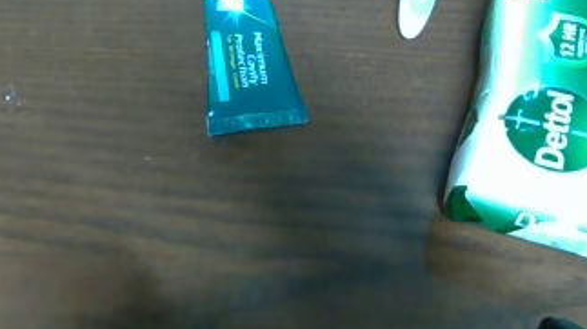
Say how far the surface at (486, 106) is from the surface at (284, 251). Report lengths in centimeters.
About 7.5 cm
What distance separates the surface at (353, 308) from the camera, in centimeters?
About 18.0 cm
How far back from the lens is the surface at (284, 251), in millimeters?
About 187 mm
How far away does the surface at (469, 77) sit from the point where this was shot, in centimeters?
About 21.6 cm
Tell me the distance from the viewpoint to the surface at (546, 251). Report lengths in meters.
About 0.188 m
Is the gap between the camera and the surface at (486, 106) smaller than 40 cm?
Yes
